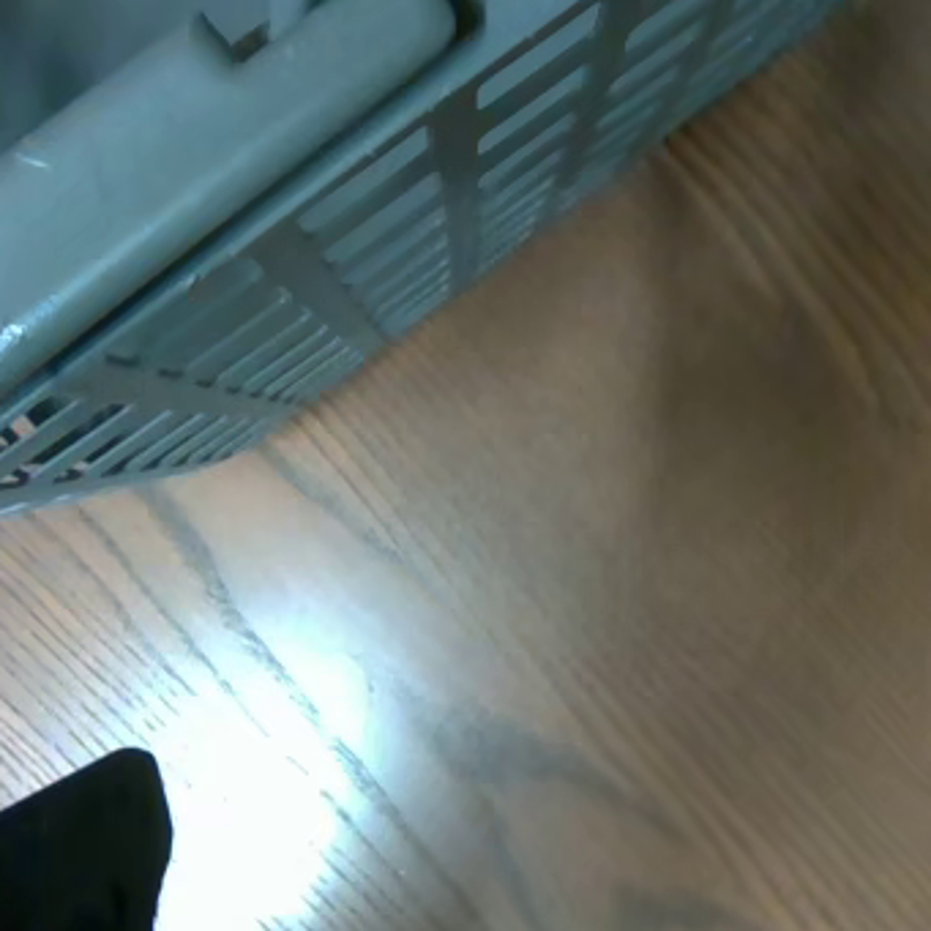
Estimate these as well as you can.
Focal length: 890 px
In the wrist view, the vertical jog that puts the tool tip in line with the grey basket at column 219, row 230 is 5.1 centimeters up.
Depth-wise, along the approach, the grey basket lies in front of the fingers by 5.6 centimeters.
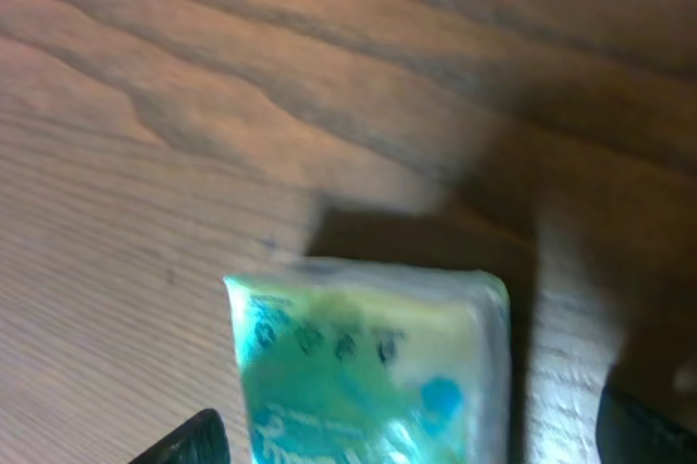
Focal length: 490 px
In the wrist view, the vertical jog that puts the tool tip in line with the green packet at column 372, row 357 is 2.3 centimeters up.
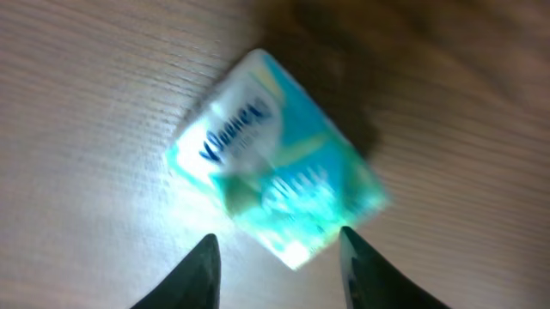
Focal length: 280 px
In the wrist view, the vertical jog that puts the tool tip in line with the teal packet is 2.9 centimeters up.
